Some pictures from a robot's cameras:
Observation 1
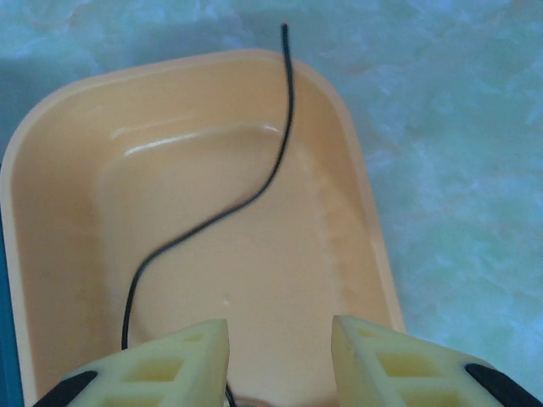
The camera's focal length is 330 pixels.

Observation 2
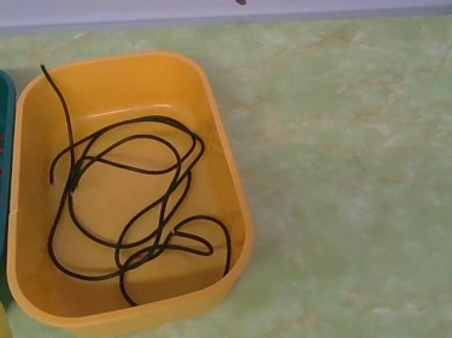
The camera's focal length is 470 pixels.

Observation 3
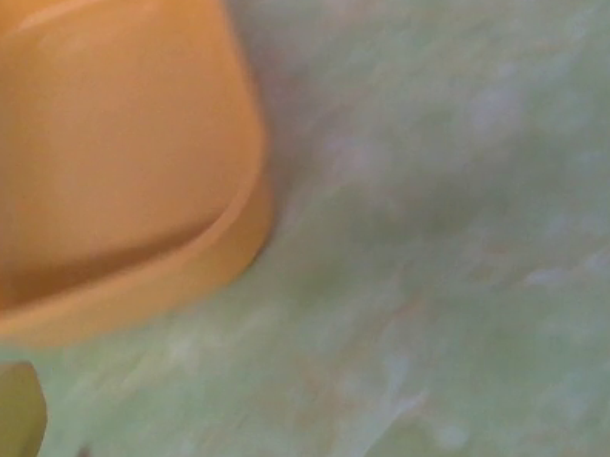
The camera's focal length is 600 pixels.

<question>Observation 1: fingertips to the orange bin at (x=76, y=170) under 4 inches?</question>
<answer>No</answer>
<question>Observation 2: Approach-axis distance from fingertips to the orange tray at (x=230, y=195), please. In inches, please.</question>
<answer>That'd be 9.4 inches.</answer>
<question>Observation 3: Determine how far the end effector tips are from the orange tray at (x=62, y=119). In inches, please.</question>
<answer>About 11.5 inches from the orange tray at (x=62, y=119).</answer>
